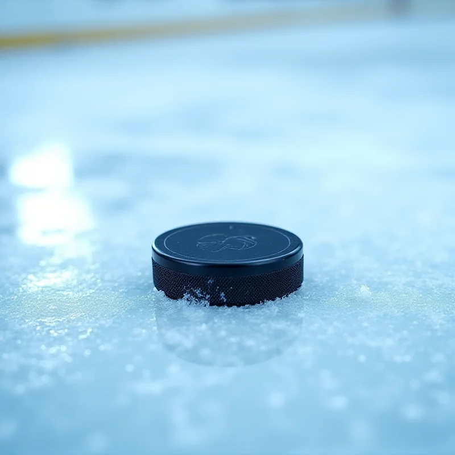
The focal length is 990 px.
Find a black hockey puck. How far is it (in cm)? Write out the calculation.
Pixel: (228, 263)
Opposite edges: (152, 261), (302, 263)
Apparent size = sqrt((302 - 152)**2 + (263 - 261)**2) = 150 px
Actual size ~ 7.6 cm
Distance = focal length * actual size / apparent size = 990 * 7.6 / 150 = 50.2 cm
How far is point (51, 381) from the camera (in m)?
0.43
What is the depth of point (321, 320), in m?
0.49
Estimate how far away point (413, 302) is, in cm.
51.5
